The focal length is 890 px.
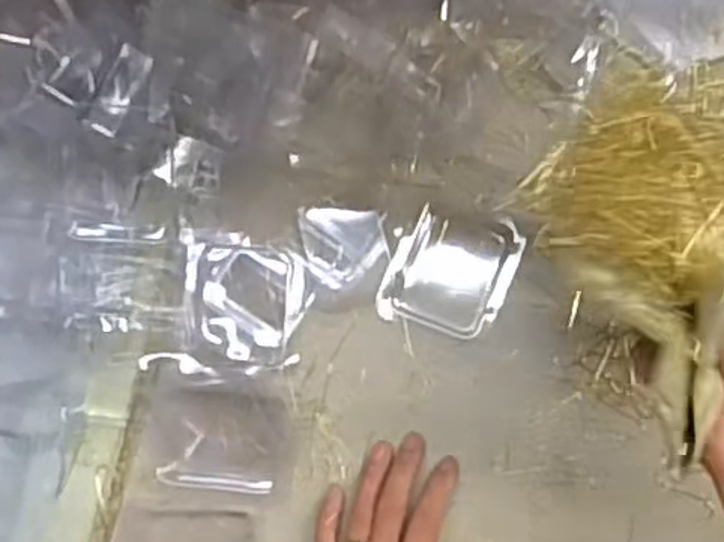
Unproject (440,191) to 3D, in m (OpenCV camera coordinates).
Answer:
(0.054, -0.053, 0.594)

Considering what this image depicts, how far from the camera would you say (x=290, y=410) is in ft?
1.91

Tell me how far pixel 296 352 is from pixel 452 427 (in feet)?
0.37

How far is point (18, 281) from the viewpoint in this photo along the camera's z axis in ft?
1.98

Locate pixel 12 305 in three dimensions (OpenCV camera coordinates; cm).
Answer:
(-22.6, 2.3, 60.5)

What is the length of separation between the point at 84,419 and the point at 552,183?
13.93 inches

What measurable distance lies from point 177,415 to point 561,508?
250 millimetres

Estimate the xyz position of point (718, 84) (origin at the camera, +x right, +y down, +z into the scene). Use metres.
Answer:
(0.240, -0.125, 0.574)

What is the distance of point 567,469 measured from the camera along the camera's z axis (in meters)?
0.55

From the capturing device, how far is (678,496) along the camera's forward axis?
0.54 metres

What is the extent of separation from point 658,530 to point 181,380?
0.32 m

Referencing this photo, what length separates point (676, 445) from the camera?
37.7 cm

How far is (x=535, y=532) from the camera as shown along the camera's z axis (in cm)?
55.1

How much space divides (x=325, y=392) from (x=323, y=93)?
19.4 centimetres

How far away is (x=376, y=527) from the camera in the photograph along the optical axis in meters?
0.54

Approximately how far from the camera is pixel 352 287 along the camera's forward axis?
0.58m

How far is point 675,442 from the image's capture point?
378mm

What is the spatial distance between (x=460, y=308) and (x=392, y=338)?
0.05m
